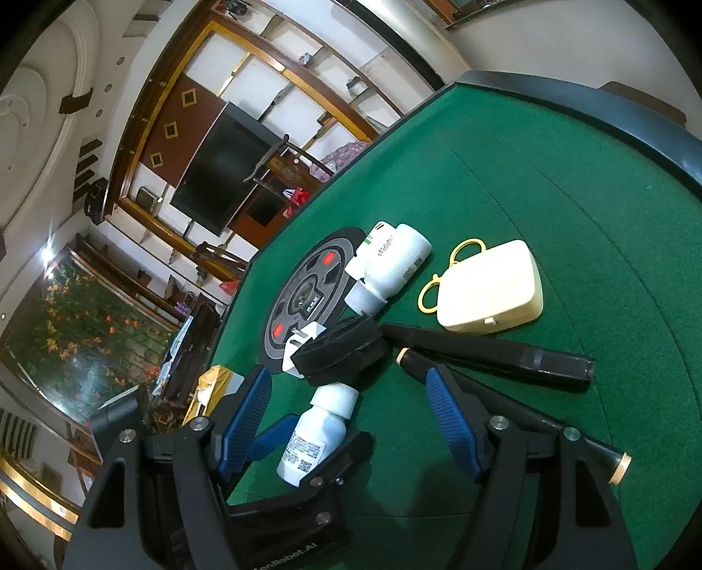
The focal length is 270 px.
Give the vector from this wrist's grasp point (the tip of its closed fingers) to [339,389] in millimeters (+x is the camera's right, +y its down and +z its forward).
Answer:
(-8, 24, 38)

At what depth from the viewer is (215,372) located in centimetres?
35.3

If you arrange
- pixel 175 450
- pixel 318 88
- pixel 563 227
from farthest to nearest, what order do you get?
1. pixel 318 88
2. pixel 563 227
3. pixel 175 450

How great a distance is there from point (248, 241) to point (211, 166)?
3.012 ft

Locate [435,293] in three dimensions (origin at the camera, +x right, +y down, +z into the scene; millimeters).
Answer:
(60, -2, 181)

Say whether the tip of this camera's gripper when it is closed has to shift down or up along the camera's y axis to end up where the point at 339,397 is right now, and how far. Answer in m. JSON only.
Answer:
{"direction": "down", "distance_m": 0.029}

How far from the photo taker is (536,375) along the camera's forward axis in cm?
9.1

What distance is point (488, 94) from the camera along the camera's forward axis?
0.29 meters

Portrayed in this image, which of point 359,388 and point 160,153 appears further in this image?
point 160,153

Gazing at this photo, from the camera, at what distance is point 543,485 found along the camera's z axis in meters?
0.05

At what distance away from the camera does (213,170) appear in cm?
200.5

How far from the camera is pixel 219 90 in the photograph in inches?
62.23

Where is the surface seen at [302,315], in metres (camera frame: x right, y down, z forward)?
(-0.057, 0.024, 0.324)

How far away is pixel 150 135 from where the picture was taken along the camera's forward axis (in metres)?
1.74

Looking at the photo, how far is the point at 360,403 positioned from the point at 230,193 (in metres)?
2.51

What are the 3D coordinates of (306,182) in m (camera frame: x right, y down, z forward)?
(-0.254, -0.681, 1.499)

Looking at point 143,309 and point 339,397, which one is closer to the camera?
point 339,397

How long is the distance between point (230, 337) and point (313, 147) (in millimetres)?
1993

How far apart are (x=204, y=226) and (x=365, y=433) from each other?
285.1cm

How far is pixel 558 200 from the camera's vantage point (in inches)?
5.18

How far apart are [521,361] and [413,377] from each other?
0.219ft

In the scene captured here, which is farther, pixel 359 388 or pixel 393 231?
pixel 393 231

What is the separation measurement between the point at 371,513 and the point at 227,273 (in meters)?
3.16

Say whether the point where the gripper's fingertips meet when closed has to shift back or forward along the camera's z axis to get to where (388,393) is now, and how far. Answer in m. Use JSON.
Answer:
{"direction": "forward", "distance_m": 0.035}

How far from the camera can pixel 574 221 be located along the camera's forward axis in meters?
0.12

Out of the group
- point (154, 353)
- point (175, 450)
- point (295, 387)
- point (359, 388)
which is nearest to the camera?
point (175, 450)

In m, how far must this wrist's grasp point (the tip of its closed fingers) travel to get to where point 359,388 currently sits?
0.06
